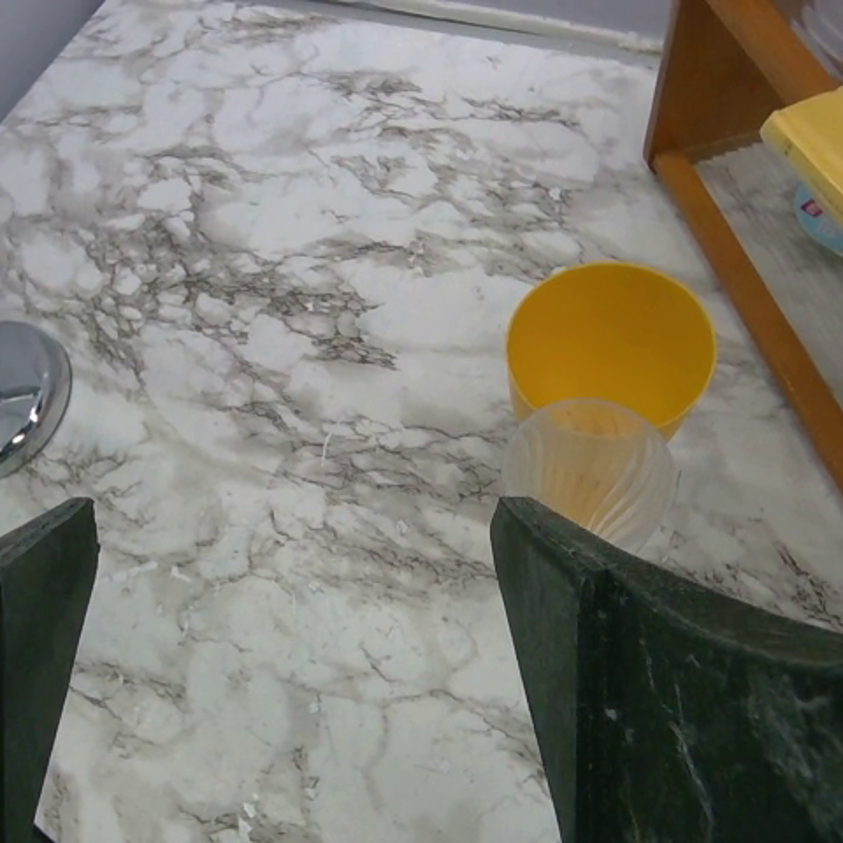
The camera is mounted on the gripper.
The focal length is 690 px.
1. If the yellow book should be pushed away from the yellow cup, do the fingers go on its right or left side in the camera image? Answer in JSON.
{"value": "left"}
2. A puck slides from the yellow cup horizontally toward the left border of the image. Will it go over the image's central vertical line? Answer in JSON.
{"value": "yes"}
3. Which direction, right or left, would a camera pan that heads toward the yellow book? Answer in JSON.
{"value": "right"}
